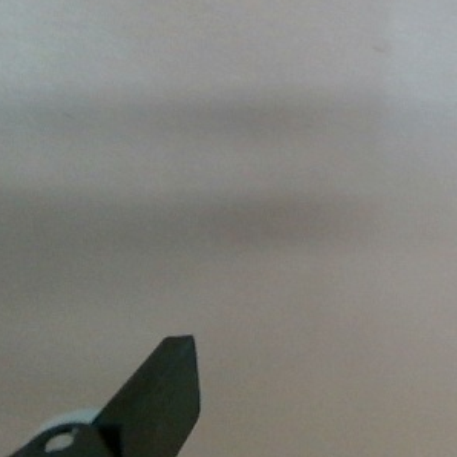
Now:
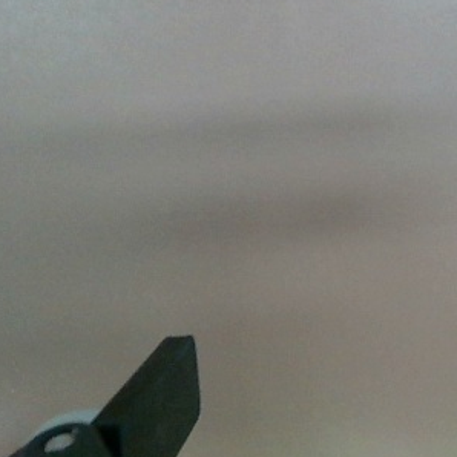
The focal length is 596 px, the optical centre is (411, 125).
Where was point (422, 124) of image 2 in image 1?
out of view
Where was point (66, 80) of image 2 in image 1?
[83, 250]
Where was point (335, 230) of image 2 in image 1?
[415, 456]
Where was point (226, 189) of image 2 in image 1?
[280, 399]
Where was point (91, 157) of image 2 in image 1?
[104, 349]
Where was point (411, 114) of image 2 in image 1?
out of view
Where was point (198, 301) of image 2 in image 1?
out of view
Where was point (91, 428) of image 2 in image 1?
on the gripper
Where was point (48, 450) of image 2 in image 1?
on the gripper
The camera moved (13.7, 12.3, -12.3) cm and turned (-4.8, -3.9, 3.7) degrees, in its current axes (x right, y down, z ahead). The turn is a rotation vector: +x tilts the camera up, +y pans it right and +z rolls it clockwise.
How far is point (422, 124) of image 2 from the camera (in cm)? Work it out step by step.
Match in image 1: out of view, so can't triangulate
Depth ≈ 62.0 cm
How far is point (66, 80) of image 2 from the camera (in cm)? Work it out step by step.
Match in image 1: (83, 250)
Lens distortion: small
Corrected for the turn = (83, 250) rotated by (4.8, 3.9, -3.7) degrees = (145, 214)
Shift in y = 214 − 80 = 134 px
Pixels from centre = 214 − 125 = 89 px
Depth = (focal length × move down − pixels from centre × move ahead) ÷ shift = (596 × 12.3 − 89 × (-12.3)) ÷ 134 = (7330.8 − (-1094.7)) ÷ 134 = 8425.5 ÷ 134 = 62.9 cm
